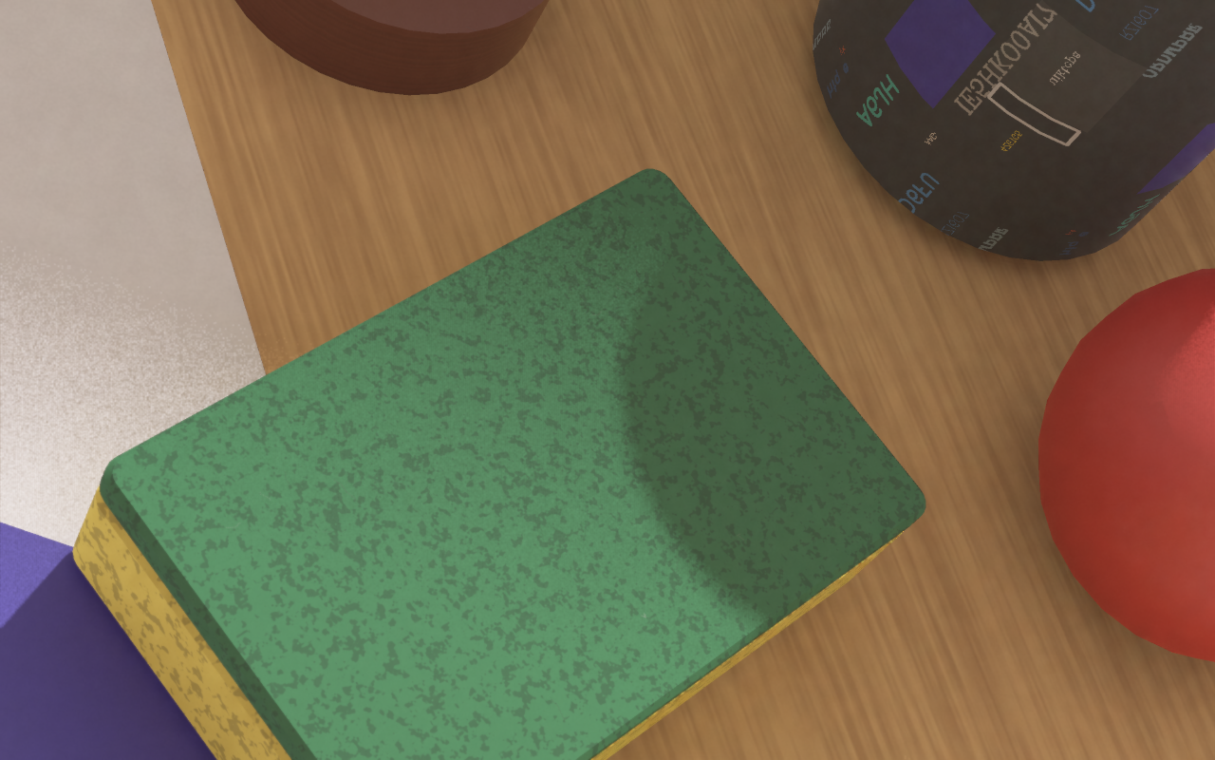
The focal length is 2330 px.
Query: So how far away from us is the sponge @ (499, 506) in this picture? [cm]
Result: about 35.2 centimeters
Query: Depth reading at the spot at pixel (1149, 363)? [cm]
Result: about 38.5 centimeters
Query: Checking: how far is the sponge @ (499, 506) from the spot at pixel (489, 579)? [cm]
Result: about 1.2 centimeters
